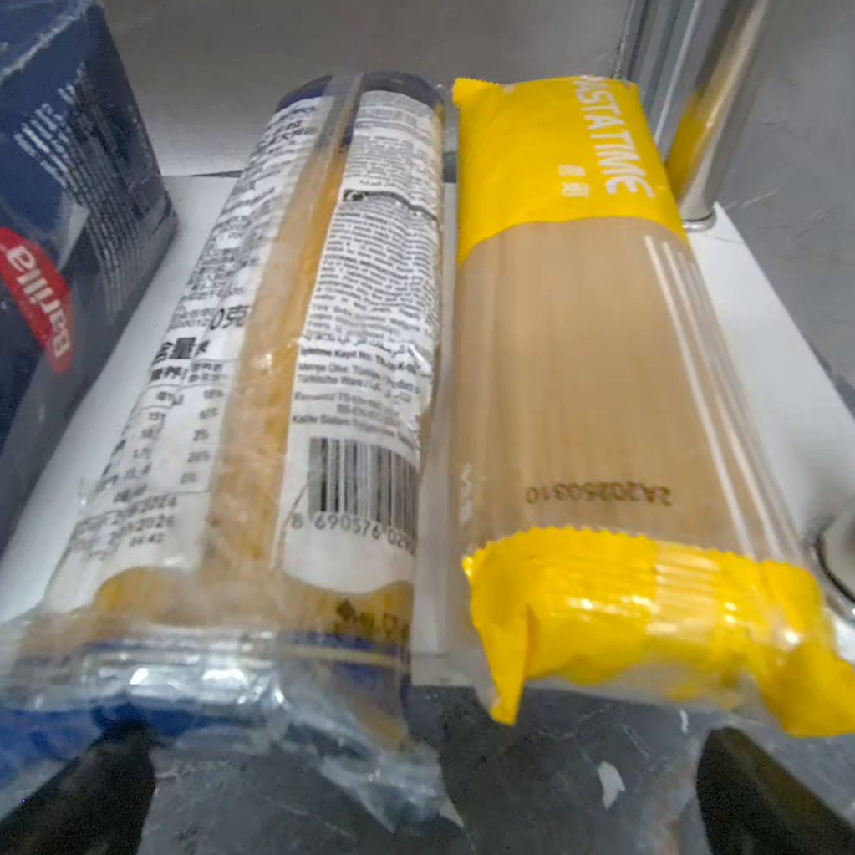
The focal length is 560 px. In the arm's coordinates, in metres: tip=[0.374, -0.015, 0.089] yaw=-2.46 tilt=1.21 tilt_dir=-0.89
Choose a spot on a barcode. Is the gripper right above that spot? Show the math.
Barcode: pixel (358, 479)
Spot straight below the gripper: (415, 838)
Gap right in the image ~ -0.012 m
Gap up in the image ~ 0.044 m
Image right, in the arm's axes = (cos(yaw), sin(yaw)) = (cos(-2.46), sin(-2.46)) = (-0.777, -0.630)
Image up, in the arm's axes = (-sin(yaw), cos(yaw)) = (0.630, -0.777)
Move = gap right * image right + gap up * image up = -0.012 * (-0.777, -0.630) + 0.044 * (0.630, -0.777) = (0.037, -0.027) m
Goal = tip + move = (0.374, -0.015) + (0.037, -0.027) = (0.411, -0.042) m
Length of the move = sqrt(0.037**2 + (-0.027)**2) = 0.046 m
Lined up (within 0.02 m)? 0.046 >= 0.02, so no
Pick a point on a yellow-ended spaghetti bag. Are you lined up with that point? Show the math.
Yellow-ended spaghetti bag: pixel (643, 583)
Spot straight below the gripper: (415, 838)
Gap right in the image ~ 0.036 m
Gap up in the image ~ 0.019 m
Image right, in the arm's axes = (cos(yaw), sin(yaw)) = (cos(-2.46), sin(-2.46)) = (-0.777, -0.630)
Image up, in the arm's axes = (-sin(yaw), cos(yaw)) = (0.630, -0.777)
Move = gap right * image right + gap up * image up = 0.036 * (-0.777, -0.630) + 0.019 * (0.630, -0.777) = (-0.016, -0.037) m
Goal = tip + move = (0.374, -0.015) + (-0.016, -0.037) = (0.358, -0.052) m
Length of the move = sqrt((-0.016)**2 + (-0.037)**2) = 0.040 m
Lined up (within 0.02 m)? 0.040 >= 0.02, so no
